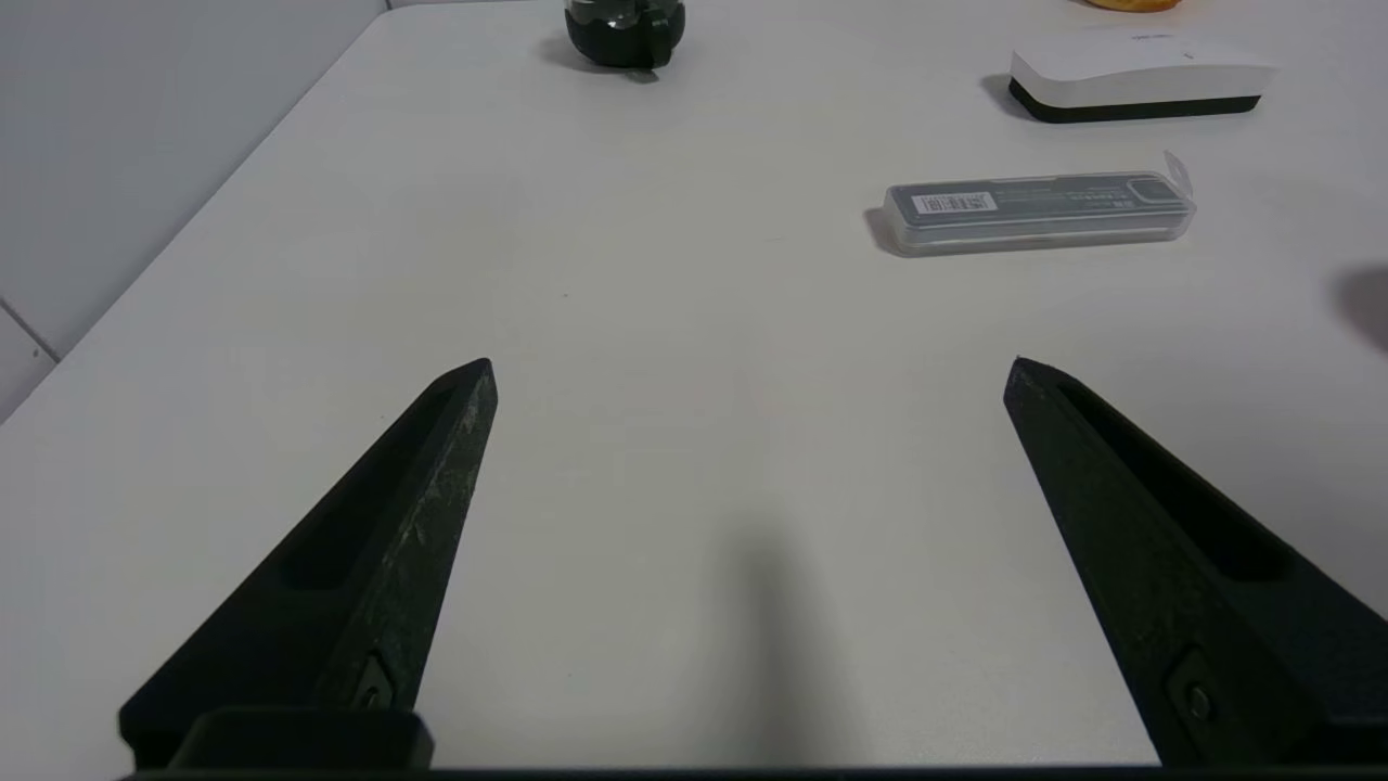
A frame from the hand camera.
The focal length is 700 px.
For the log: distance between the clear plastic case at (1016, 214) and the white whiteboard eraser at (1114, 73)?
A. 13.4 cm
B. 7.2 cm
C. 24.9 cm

A

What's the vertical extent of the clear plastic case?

1.7 cm.

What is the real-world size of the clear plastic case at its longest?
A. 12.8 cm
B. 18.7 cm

A

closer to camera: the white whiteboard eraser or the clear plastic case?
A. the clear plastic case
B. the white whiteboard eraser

A

